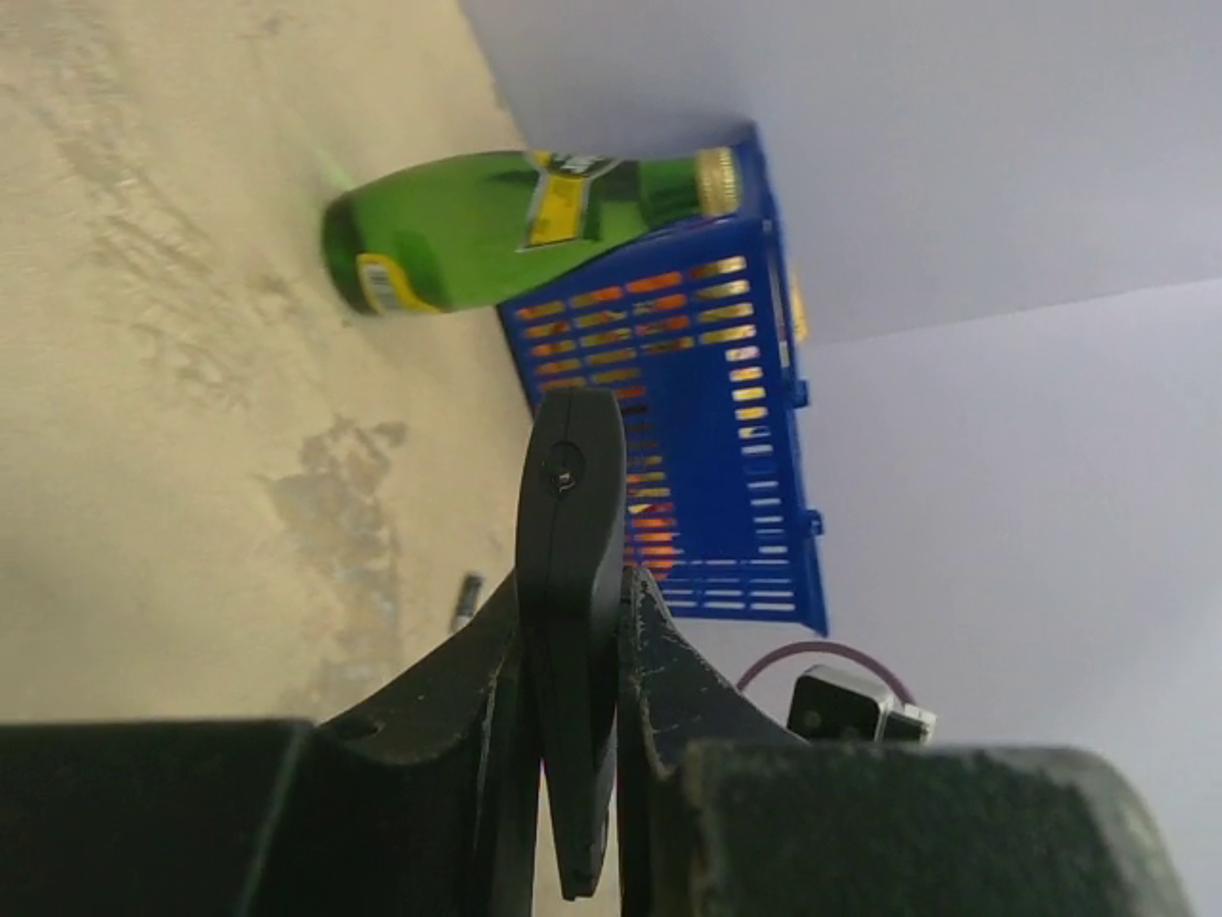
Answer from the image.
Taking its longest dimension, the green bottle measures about 188mm.
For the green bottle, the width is 56mm.
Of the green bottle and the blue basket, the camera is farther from the blue basket.
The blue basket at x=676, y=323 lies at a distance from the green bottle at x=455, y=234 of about 229mm.
